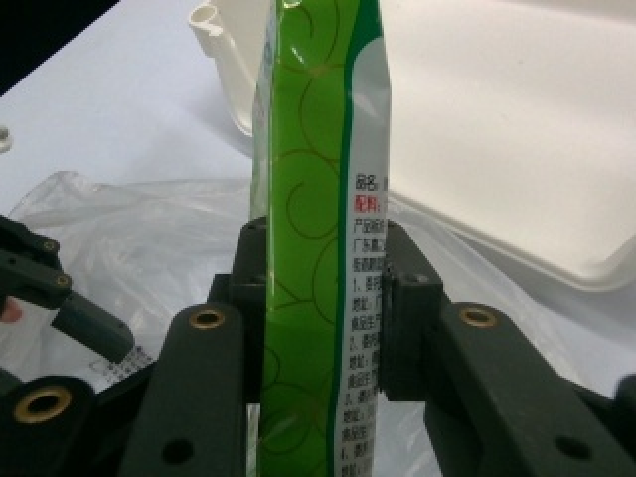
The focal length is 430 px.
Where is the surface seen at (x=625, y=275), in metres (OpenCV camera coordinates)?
(0.120, 0.014, 0.176)

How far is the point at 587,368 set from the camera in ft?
0.638

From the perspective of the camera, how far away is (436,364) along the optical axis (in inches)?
2.99

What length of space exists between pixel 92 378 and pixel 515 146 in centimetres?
27.5

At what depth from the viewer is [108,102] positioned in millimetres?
371

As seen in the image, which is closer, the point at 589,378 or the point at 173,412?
the point at 173,412

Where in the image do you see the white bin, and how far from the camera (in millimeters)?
[569, 128], 258 millimeters

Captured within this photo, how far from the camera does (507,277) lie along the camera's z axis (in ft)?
0.725

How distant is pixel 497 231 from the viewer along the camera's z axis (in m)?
0.236

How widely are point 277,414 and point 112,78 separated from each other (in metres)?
0.403

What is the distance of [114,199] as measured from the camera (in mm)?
229

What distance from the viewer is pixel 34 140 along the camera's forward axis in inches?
14.50

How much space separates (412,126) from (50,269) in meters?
0.228

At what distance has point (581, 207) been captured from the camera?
0.232 m

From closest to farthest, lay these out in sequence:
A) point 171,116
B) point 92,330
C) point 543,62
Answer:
point 92,330, point 543,62, point 171,116

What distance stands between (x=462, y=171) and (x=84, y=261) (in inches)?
9.26

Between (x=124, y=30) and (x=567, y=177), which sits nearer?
(x=567, y=177)

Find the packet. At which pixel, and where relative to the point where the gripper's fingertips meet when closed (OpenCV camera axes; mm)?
[311, 217], offset (-4, -10, -40)

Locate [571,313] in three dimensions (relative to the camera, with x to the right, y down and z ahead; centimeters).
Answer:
(11.7, 3.5, 20.7)
